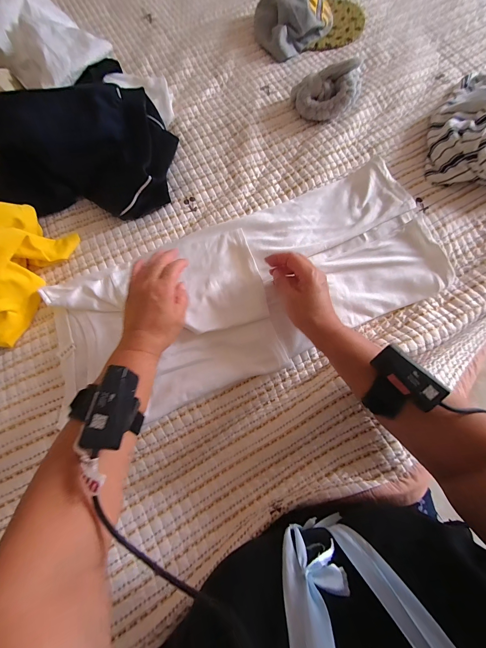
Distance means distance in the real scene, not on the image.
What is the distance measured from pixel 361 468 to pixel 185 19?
1043mm

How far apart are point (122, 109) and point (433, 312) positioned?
596 millimetres

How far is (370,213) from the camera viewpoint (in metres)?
0.447

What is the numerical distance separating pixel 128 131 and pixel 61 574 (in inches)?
21.89

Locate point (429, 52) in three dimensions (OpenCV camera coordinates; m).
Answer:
(0.409, -0.594, 0.581)

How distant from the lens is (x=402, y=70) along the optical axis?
55.8 cm

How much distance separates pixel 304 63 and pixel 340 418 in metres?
0.749

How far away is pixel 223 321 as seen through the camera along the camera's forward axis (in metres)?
0.388

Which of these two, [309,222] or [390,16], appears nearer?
[309,222]

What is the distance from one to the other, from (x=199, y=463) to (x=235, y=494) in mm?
69

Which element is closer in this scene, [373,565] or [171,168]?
[373,565]

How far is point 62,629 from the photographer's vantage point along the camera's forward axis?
171 millimetres

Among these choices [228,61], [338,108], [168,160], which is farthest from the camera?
[228,61]

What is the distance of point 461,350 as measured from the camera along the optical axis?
50.0 centimetres

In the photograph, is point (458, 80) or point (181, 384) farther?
point (458, 80)

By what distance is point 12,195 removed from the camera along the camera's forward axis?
1.559 feet

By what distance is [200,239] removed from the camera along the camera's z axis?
1.442 ft

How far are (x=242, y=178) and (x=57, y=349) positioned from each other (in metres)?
0.430

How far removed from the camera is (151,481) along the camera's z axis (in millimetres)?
385

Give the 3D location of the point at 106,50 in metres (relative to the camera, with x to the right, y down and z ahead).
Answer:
(-0.272, -0.544, 0.527)

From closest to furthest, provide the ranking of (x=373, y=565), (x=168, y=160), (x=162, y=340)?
(x=373, y=565), (x=162, y=340), (x=168, y=160)

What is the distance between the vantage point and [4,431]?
0.361 meters

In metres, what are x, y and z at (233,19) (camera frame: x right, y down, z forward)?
(-0.024, -0.749, 0.652)
